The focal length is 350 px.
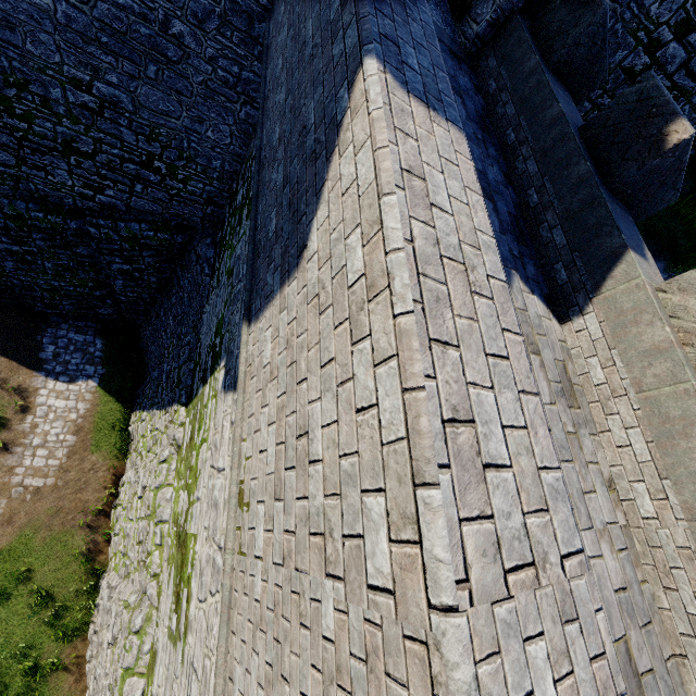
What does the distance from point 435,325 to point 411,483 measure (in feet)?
2.41

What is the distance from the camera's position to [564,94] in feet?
20.3

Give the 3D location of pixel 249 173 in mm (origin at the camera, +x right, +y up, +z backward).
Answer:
(-2373, 4208, -8391)

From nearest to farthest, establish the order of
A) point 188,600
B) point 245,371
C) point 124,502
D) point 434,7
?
point 245,371 < point 188,600 < point 434,7 < point 124,502

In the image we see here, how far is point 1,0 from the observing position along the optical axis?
21.2ft

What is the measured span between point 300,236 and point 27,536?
14984mm

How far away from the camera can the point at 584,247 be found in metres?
4.86

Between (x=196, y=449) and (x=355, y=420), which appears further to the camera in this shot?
(x=196, y=449)

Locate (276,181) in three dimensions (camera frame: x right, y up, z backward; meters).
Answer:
(-0.83, 1.95, -4.06)

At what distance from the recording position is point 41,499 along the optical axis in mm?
11930

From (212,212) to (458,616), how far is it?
40.7 feet

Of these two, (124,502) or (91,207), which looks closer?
(91,207)

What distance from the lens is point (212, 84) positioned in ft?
25.9

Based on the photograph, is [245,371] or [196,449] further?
[196,449]

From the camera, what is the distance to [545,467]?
1.74m

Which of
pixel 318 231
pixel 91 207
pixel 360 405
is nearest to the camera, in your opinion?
pixel 360 405

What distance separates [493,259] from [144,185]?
37.3ft

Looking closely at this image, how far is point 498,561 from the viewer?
1.35 meters

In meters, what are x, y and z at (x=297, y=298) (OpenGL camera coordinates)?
(-0.41, 0.40, -2.83)

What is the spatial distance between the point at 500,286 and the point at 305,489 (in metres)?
1.77

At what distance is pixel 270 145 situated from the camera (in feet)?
15.4

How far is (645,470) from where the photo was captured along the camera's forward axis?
3895 mm

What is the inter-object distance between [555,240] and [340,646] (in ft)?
18.6
